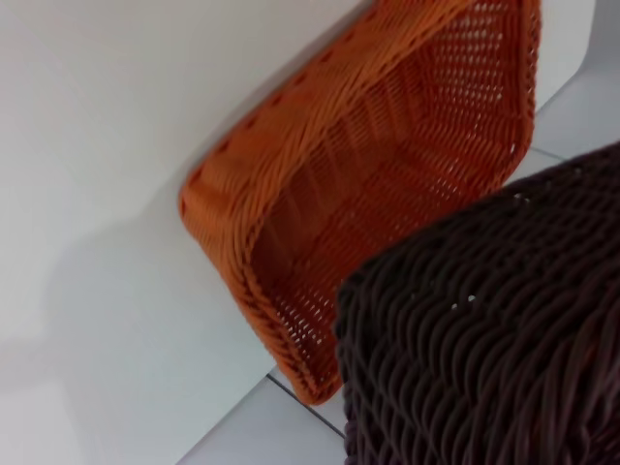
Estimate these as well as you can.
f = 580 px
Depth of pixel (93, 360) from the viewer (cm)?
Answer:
36.4 centimetres
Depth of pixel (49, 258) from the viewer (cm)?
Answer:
31.3 centimetres
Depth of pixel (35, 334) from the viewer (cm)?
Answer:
32.6 centimetres
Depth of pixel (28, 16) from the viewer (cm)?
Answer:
25.6 centimetres
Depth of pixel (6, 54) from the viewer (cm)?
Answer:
25.6 centimetres
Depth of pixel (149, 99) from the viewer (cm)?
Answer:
31.6 centimetres
